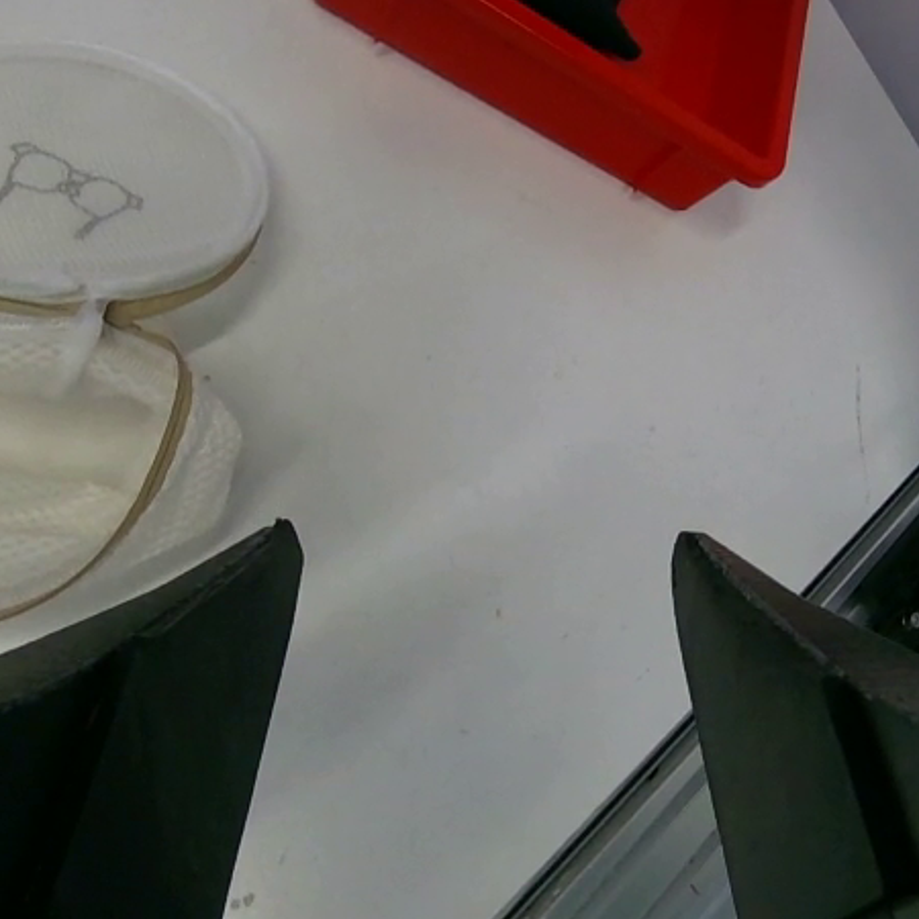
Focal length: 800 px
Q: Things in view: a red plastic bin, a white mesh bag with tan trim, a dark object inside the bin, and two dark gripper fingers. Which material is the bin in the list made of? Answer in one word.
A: Plastic
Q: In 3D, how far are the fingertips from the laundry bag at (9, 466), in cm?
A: It measures 26.7 cm.
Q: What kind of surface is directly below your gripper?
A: A flat white surface
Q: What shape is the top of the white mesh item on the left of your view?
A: Its top is rounded, like a circle or an oval.
